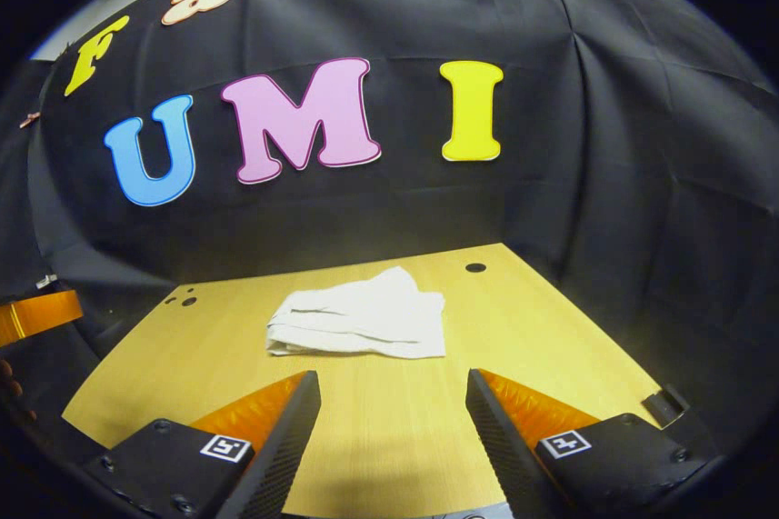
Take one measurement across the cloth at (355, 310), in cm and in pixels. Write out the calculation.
Actual span ~ 33.8 cm
Edge pixels: (277, 309), (441, 313)
Span in the image = sqrt((441 - 277)**2 + (313 - 309)**2) = 164 px
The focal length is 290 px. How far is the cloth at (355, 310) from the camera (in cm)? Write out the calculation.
Depth = focal length * actual span / span in the image = 290 * 33.8 / 164 = 59.8 cm
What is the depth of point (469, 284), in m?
0.695
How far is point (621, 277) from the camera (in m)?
0.672
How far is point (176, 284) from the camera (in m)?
0.807
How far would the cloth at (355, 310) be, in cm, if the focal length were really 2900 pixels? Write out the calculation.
Depth = focal length * actual span / span in the image = 2900 * 33.8 / 164 = 597.7 cm
